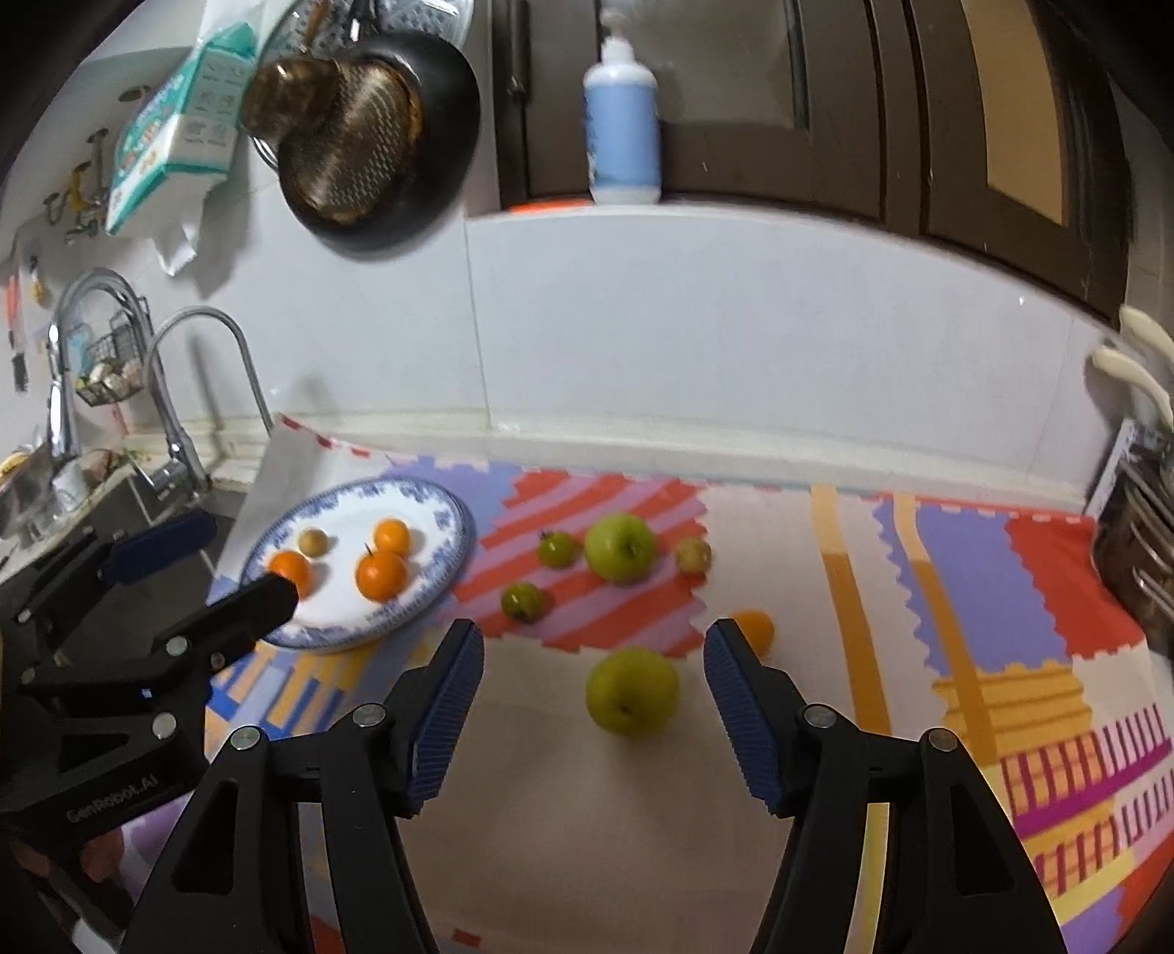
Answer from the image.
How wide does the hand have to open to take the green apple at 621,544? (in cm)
Best guess: 5.0 cm.

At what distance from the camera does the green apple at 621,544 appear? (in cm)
It's 29.9 cm away.

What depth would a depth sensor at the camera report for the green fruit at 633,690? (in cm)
Its depth is about 20.6 cm.

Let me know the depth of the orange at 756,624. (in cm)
That's 25.2 cm.

